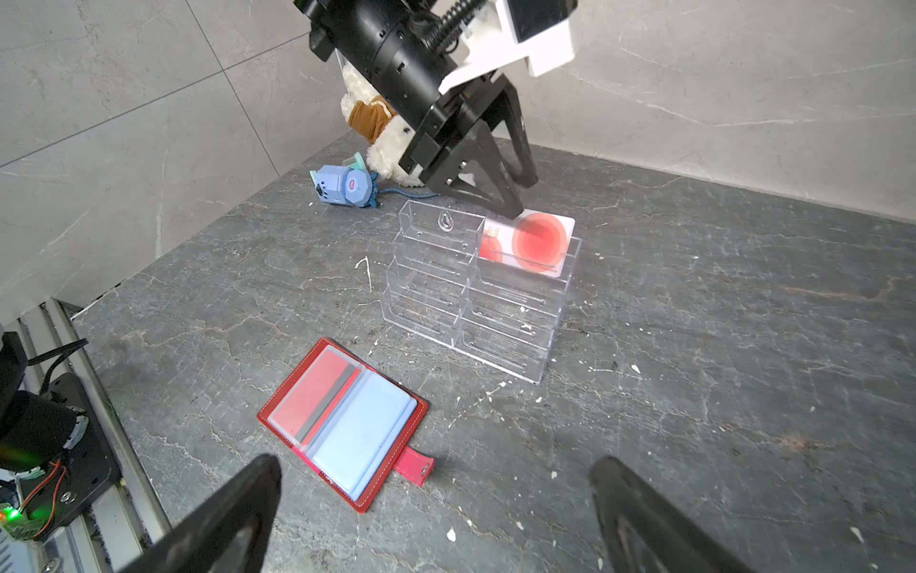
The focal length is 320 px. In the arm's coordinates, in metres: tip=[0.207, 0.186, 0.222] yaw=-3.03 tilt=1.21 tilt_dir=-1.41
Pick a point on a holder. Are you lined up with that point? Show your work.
Holder: pixel (391, 449)
Spot straight below the gripper: (472, 549)
Error right in the picture ≈ -0.070 m
Error up in the picture ≈ 0.071 m
Picture right, in the arm's axes = (cos(yaw), sin(yaw)) = (cos(-3.03), sin(-3.03)) = (-0.994, -0.111)
Picture up, in the arm's axes = (-sin(yaw), cos(yaw)) = (0.111, -0.994)
Move = error right × picture right + error up × picture up = -0.070 × (-0.994, -0.111) + 0.071 × (0.111, -0.994) = (0.077, -0.063) m
Target = tip + move = (0.207, 0.186) + (0.077, -0.063) = (0.284, 0.123) m
Length of the move = √(0.077² + (-0.063)²) = 0.099 m
Lined up (within 0.02 m)? 0.099 ≥ 0.02, so no
